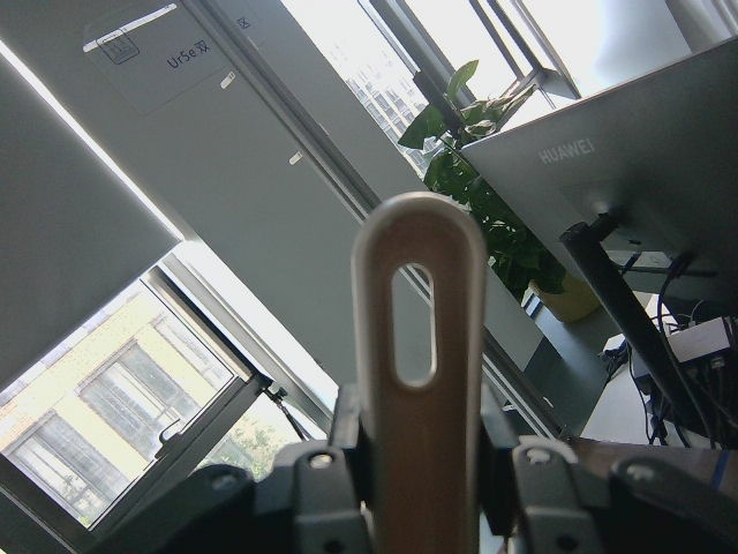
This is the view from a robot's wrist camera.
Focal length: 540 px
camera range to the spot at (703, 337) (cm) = 77.1
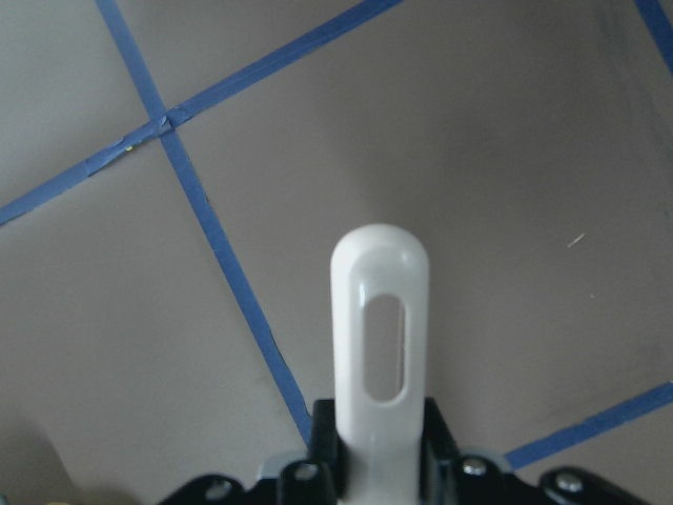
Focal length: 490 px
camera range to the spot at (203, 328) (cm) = 26.5
